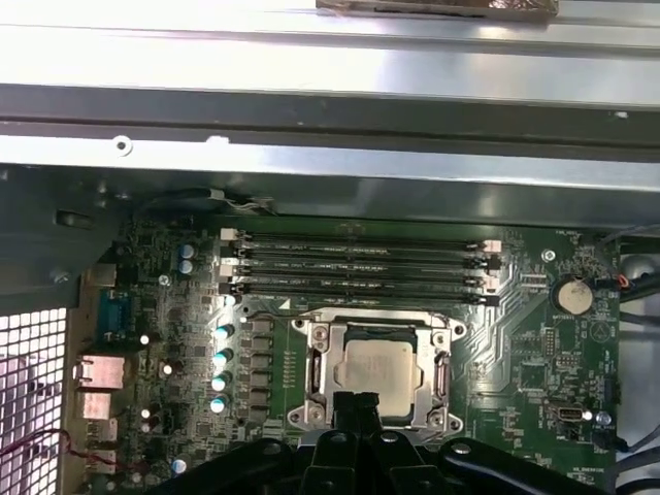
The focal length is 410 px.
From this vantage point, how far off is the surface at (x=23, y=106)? ~9.6 cm
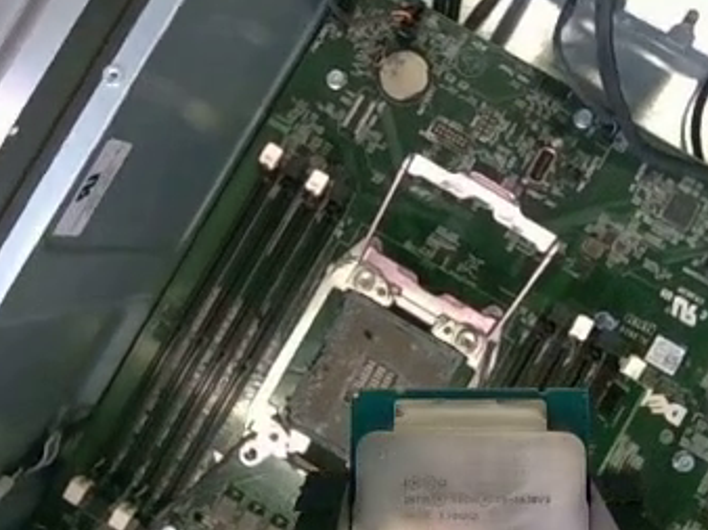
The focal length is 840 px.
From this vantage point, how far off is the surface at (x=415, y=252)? ~33.3 cm
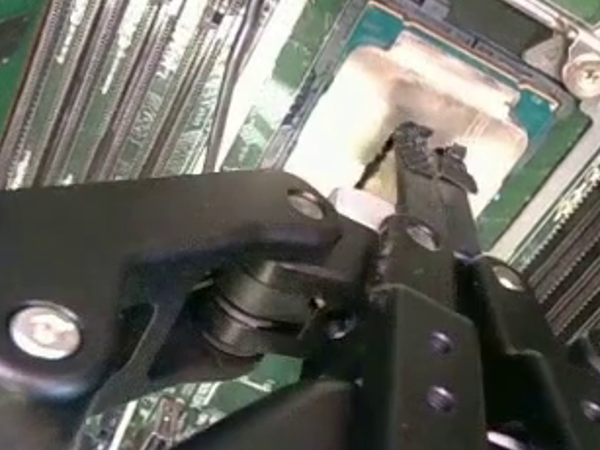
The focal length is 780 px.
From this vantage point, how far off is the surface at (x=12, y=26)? ~14.5 cm
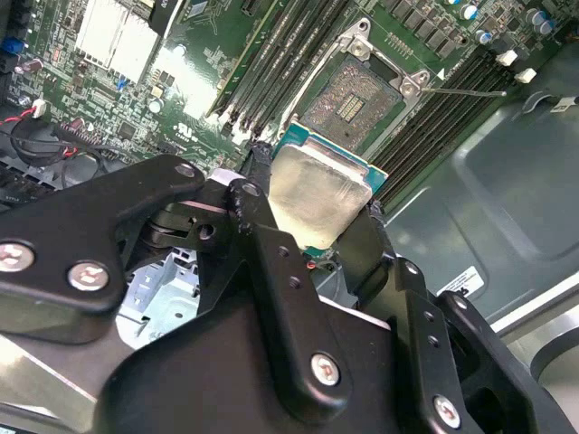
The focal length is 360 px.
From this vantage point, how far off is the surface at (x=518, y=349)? ~34.4 cm
